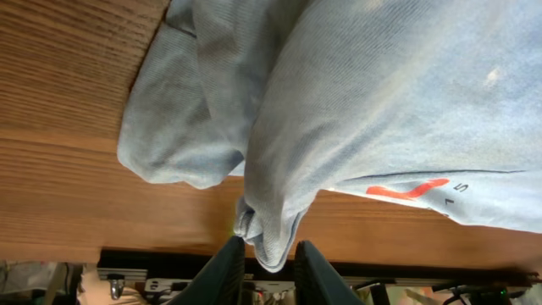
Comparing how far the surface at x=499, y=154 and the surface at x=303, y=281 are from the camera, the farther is the surface at x=499, y=154.
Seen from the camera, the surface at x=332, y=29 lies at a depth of 8.5 cm.
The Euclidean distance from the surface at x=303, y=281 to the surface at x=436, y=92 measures 10.0 cm.
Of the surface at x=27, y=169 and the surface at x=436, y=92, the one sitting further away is the surface at x=27, y=169.
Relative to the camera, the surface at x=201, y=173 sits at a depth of 15.8 cm.
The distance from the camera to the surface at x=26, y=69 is 11.6 cm.
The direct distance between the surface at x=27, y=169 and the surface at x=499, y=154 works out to 28.9 cm.
